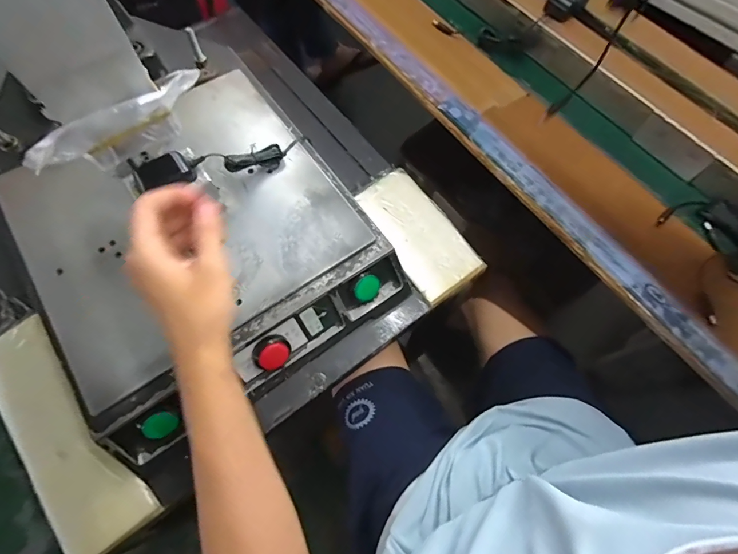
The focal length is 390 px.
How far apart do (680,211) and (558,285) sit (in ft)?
1.015

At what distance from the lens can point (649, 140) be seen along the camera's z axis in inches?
21.14

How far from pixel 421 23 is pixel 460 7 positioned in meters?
0.091

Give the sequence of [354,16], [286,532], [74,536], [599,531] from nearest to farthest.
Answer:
[599,531] → [286,532] → [74,536] → [354,16]

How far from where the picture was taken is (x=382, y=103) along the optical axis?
1471 millimetres

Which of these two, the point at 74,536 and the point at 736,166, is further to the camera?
the point at 736,166

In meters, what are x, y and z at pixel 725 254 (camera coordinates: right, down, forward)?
(0.434, -0.027, 0.480)

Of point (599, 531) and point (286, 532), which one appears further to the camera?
point (286, 532)

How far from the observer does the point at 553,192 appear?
507mm

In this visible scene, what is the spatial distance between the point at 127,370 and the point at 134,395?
28mm

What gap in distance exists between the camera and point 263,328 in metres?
0.442

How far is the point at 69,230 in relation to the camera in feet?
1.577

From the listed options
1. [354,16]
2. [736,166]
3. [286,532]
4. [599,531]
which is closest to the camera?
[599,531]

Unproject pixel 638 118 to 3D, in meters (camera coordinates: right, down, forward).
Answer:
(0.364, -0.215, 0.534)

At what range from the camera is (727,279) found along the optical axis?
46.8 cm

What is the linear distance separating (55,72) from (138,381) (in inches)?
11.57

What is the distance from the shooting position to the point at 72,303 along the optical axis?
1.410ft

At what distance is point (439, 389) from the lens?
1175 millimetres

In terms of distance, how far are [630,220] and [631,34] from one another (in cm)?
28.2

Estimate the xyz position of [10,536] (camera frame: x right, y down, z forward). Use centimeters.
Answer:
(-91.6, 66.2, 100.7)

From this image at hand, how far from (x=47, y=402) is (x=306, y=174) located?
0.417 metres

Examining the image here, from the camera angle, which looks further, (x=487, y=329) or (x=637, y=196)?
(x=487, y=329)

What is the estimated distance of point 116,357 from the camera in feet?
1.377
